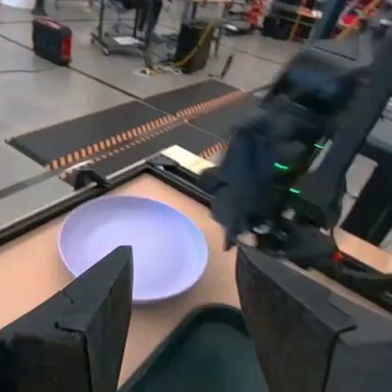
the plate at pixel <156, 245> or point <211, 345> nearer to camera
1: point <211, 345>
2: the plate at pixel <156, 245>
1: point <211, 345>
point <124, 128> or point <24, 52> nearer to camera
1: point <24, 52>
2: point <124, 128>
2: point <124, 128>
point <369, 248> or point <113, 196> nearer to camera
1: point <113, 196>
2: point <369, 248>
1: point <113, 196>
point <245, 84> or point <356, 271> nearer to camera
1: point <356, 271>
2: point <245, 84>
1: point <356, 271>
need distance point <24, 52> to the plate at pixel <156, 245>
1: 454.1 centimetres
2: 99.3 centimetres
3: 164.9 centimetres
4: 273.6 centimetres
1: 454.1 centimetres
